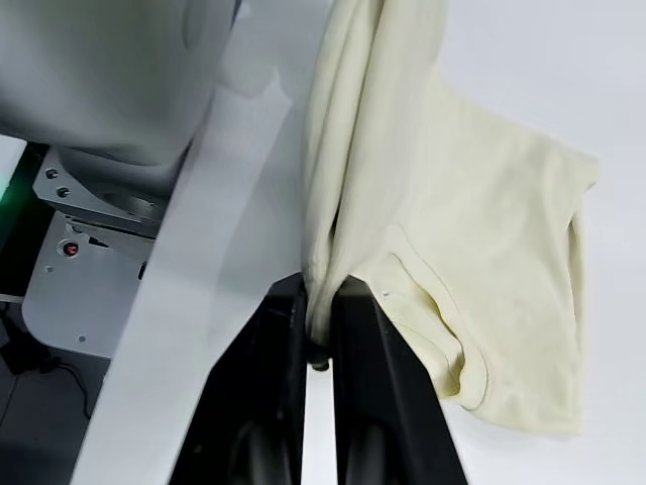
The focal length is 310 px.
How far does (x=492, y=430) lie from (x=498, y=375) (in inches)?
1.56

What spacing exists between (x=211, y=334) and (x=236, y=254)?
0.158 feet

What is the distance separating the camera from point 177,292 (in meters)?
0.170

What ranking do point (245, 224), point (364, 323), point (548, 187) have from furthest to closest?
point (548, 187), point (245, 224), point (364, 323)

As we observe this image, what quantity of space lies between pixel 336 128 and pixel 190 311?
5.31 inches

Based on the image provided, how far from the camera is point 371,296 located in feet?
0.242

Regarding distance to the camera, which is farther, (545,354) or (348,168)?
(545,354)

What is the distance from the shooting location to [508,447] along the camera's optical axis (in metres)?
0.205

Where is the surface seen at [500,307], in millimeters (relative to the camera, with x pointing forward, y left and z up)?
(218, -126, -34)

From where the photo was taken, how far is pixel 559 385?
213 mm

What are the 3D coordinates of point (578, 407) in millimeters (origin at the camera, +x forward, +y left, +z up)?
(219, -185, -106)

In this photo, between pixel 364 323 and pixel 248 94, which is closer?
pixel 364 323

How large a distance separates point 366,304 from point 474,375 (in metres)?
0.162

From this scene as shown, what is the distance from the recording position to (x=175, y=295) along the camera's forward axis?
0.170m

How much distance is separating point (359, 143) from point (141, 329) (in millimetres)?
149

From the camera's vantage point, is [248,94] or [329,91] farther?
[248,94]

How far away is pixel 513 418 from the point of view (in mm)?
205

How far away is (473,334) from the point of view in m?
0.206

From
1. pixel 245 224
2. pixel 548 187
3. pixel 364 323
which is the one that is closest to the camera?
pixel 364 323

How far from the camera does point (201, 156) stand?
0.189 m

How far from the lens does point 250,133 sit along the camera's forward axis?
20.1cm

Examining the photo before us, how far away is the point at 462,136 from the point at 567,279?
0.138m

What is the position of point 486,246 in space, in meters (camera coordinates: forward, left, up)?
(0.230, -0.122, 0.011)
